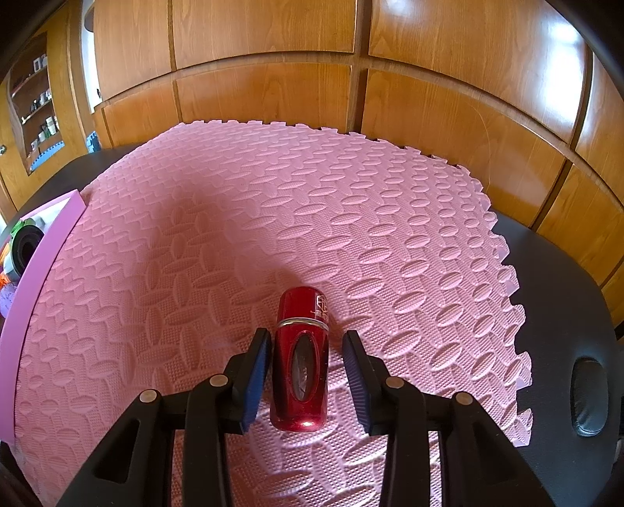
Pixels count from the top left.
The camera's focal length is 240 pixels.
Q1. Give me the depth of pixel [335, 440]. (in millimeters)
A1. 96 millimeters

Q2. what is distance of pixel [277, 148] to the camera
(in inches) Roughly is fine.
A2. 11 inches

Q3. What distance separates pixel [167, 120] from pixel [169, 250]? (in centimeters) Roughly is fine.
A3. 48 centimeters

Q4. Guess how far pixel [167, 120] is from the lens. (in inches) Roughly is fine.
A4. 16 inches

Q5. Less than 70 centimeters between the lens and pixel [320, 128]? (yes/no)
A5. Yes

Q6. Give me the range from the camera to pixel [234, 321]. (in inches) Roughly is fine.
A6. 5 inches

